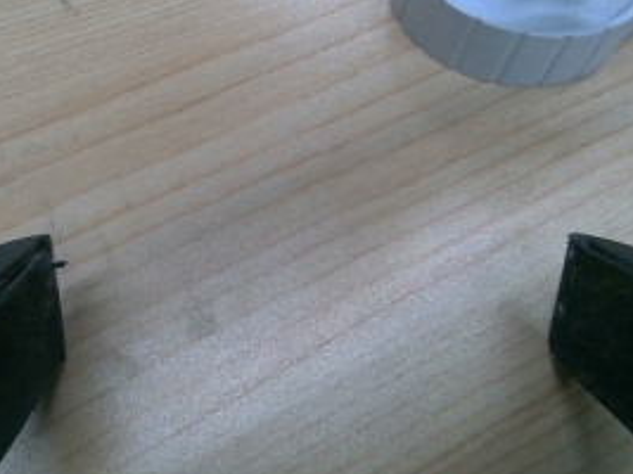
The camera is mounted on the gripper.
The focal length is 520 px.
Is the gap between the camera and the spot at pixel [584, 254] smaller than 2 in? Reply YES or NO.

NO

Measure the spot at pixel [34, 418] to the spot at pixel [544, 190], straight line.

4.3 in

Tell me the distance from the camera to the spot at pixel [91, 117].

4.4 in

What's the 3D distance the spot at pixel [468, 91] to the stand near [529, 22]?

0.7 in

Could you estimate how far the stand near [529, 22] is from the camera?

4.6 in

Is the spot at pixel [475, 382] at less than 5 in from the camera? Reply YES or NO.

YES

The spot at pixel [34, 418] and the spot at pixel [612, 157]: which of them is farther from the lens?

the spot at pixel [612, 157]

